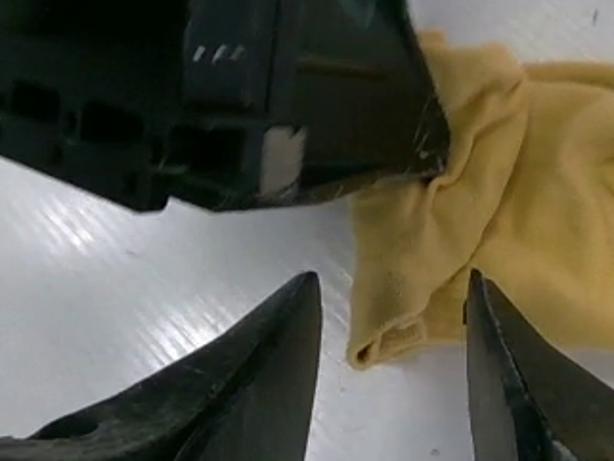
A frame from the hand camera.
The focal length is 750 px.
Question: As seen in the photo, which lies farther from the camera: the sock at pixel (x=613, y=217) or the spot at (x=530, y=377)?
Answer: The sock at pixel (x=613, y=217) is deeper.

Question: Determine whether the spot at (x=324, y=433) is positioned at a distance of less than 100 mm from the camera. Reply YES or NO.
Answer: NO.

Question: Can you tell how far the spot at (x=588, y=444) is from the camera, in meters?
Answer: Looks like 0.069 m.

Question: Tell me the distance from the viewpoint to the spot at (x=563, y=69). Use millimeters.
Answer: Close to 194 mm.

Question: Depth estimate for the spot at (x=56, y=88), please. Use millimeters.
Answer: I'd say 112 mm.

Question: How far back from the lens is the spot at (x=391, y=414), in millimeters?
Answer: The camera is 195 mm from the spot at (x=391, y=414).

